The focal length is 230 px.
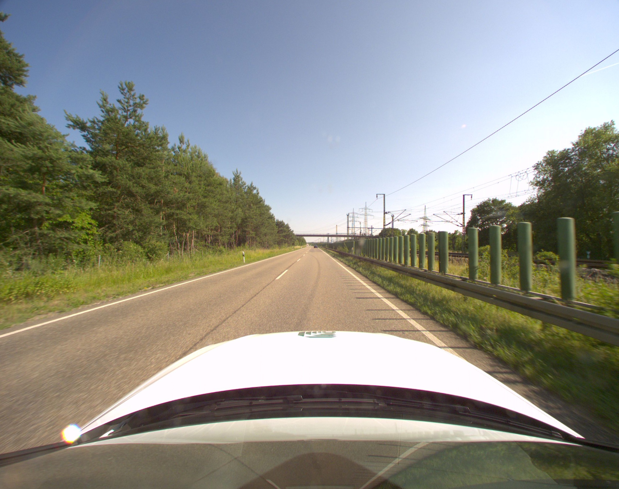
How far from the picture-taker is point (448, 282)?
5911 millimetres

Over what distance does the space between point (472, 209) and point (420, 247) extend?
8394 cm

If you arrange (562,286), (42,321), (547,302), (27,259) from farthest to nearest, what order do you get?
(27,259) > (42,321) > (547,302) > (562,286)

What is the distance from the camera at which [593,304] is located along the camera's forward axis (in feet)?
9.50

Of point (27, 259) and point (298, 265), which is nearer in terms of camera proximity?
point (27, 259)

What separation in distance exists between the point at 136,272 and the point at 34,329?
6.94 metres

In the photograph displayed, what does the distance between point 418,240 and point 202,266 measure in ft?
47.2

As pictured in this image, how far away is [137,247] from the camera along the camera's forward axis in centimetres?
1320

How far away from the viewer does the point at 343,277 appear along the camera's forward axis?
35.6 feet

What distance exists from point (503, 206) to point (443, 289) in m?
74.9

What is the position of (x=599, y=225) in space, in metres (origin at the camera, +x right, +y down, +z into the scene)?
(34.95, -2.13, 28.39)

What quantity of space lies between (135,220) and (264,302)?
12.6 meters

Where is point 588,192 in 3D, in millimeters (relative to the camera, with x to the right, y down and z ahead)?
(40748, -7419, 34426)

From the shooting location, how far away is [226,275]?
12.2 metres

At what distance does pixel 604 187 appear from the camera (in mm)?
28507

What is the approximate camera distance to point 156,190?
1475 centimetres

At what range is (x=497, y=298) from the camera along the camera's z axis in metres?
4.31

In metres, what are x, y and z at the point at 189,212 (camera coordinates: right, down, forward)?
(-10.48, -2.58, 19.59)

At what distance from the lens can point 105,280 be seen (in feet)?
29.3

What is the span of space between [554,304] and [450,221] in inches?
1769

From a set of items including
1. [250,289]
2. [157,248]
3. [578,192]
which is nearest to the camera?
[250,289]

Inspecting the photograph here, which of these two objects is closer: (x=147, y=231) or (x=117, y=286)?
(x=117, y=286)

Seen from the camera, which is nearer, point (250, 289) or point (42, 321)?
point (42, 321)
